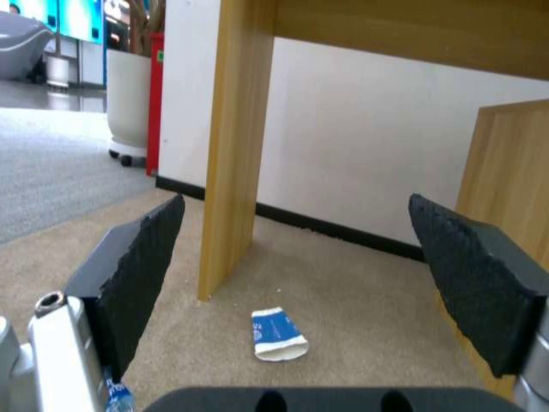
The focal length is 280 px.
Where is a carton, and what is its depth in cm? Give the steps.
Pixel: (278, 341)
Edges: (277, 307), (282, 360)
Size in pixels = sqrt((282 - 277)**2 + (360 - 307)**2) = 53 px
Real size ~ 11.3 cm
Depth = focal length * real size / size in pixels = 280 * 11.3 / 53 = 59.7 cm
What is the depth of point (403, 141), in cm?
113.1
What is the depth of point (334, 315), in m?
0.74
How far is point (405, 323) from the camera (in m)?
0.77
